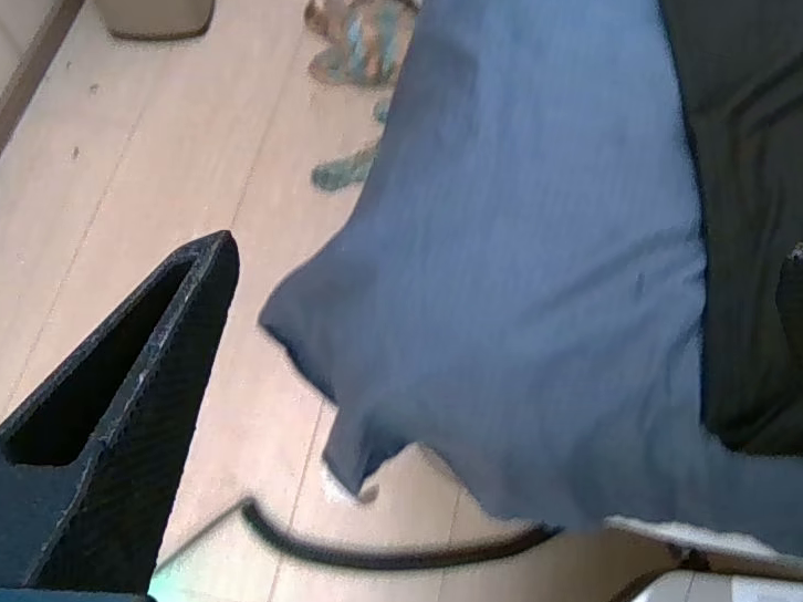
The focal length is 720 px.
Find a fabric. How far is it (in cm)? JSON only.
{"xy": [487, 319], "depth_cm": 45.1}
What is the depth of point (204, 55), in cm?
139.7
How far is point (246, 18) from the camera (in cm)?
143.8
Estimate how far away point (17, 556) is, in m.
0.07
